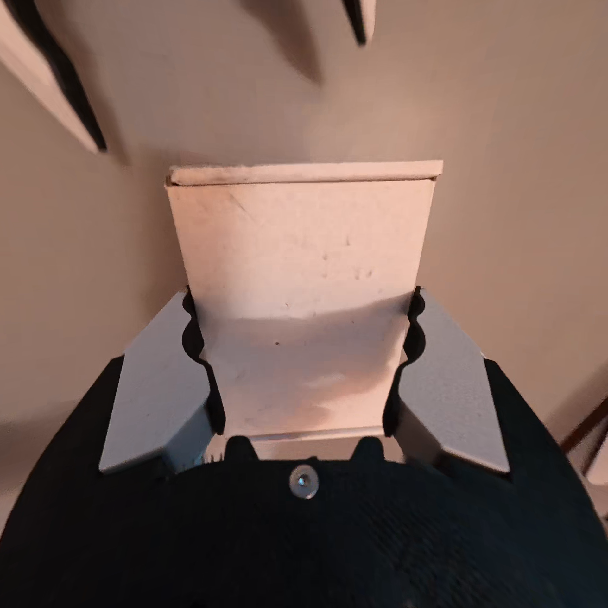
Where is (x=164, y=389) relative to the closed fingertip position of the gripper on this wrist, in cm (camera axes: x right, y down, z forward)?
(-3.9, 3.8, -8.1)

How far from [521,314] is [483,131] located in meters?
0.140

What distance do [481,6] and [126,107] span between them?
18.5cm

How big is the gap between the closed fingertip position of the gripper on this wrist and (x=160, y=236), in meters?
0.094

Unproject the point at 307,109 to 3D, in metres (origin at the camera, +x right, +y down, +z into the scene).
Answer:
(0.002, -0.105, 0.138)

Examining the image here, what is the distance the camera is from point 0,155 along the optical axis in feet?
0.445

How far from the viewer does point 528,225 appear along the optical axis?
0.173 meters

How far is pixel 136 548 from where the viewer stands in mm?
41

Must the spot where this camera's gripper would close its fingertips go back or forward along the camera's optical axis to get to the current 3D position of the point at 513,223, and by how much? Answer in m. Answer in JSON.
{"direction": "forward", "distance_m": 0.020}

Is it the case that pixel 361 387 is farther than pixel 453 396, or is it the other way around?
pixel 361 387

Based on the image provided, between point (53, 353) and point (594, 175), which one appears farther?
point (53, 353)

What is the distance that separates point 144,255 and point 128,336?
64 millimetres

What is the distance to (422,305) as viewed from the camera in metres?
0.109

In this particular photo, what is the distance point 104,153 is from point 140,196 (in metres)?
0.026

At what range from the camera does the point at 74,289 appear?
16.8 cm

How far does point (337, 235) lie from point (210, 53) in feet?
0.372

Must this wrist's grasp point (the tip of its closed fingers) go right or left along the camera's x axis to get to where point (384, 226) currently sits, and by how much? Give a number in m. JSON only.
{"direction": "right", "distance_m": 0.033}

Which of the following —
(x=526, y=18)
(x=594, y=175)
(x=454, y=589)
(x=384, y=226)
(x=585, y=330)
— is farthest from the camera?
(x=585, y=330)

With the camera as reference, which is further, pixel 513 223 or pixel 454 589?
pixel 513 223

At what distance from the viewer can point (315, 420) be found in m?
0.155

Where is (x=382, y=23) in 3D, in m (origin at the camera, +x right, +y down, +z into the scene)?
(0.039, -0.138, 0.126)

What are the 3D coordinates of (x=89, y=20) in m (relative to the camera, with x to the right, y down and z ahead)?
(-0.099, -0.131, 0.117)

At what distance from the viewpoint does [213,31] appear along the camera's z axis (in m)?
0.122

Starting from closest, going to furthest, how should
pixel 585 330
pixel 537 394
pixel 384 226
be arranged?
pixel 384 226, pixel 585 330, pixel 537 394

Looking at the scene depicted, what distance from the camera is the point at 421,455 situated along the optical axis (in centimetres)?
6.5

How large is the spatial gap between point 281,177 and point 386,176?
0.131 feet

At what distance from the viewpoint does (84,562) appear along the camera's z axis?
40 mm
